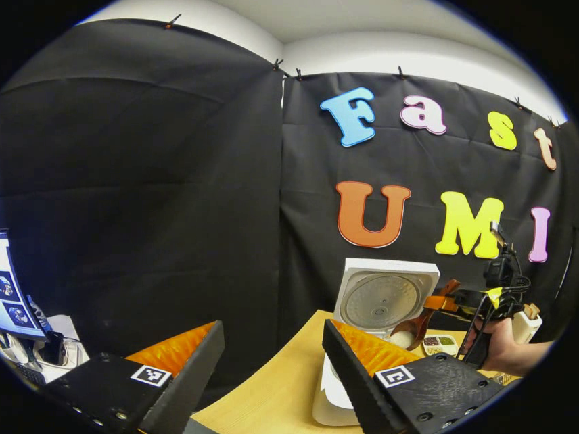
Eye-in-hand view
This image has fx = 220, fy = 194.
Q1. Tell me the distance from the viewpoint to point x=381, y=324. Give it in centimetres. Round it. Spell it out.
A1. forty-five centimetres

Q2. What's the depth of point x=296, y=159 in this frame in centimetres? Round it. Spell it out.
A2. ninety-eight centimetres

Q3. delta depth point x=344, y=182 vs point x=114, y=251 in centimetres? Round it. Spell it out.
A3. forty-two centimetres

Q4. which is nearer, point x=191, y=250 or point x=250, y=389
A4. point x=250, y=389

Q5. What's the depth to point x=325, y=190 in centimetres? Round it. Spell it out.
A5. ninety-three centimetres

